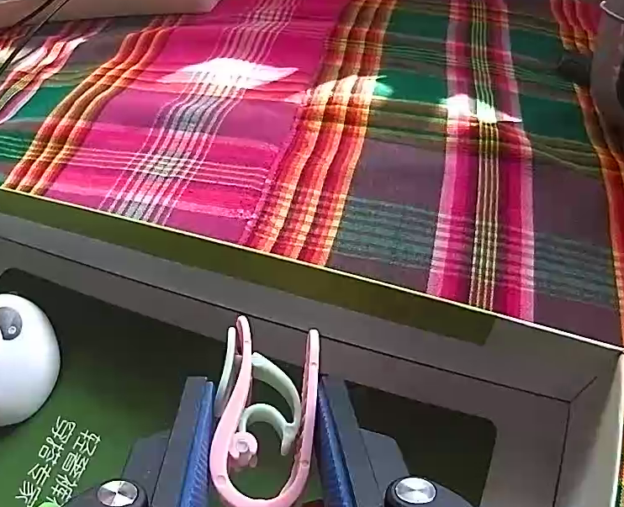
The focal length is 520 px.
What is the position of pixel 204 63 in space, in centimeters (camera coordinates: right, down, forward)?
(-5.8, -10.6, 26.9)

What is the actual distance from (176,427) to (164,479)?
0.66 inches

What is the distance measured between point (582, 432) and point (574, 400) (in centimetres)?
1.5

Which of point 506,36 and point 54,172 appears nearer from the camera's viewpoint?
point 54,172

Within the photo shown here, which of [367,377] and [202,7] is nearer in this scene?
[367,377]

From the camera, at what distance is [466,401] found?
145 mm

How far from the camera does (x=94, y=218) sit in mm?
153

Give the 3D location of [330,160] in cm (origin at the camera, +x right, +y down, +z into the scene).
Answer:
(0.8, -3.9, 21.6)

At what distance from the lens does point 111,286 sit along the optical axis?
0.172 meters

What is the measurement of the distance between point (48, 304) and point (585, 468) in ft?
0.596

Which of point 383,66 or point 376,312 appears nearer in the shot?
point 376,312

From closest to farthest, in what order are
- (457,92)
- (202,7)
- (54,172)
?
1. (54,172)
2. (457,92)
3. (202,7)

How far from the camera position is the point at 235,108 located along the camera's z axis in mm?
239

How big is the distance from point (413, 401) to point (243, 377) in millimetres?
56

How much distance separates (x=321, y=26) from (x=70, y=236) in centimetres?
20.4

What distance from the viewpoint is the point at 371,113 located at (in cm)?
23.4

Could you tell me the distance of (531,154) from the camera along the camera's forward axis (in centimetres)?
21.8

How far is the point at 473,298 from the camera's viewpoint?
0.173m

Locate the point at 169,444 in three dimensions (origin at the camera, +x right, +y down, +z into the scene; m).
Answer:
(-0.026, 0.036, 0.091)

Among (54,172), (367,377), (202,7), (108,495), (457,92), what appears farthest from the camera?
(202,7)

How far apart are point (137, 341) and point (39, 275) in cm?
5.4

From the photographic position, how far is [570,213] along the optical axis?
196mm

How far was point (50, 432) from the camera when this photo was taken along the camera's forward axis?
0.463 feet
